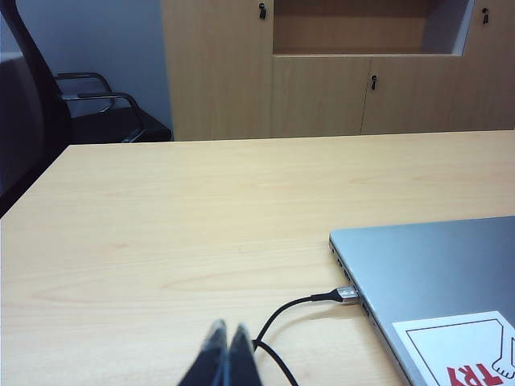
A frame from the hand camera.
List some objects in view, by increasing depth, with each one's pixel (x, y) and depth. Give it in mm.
1. silver laptop: [439, 297]; 306 mm
2. black usb cable: [348, 295]; 317 mm
3. wooden cabinet: [219, 52]; 1740 mm
4. wooden cabinet: [312, 96]; 1905 mm
5. wooden cabinet: [411, 94]; 1983 mm
6. black office chair: [122, 121]; 1987 mm
7. wooden cabinet: [484, 93]; 2046 mm

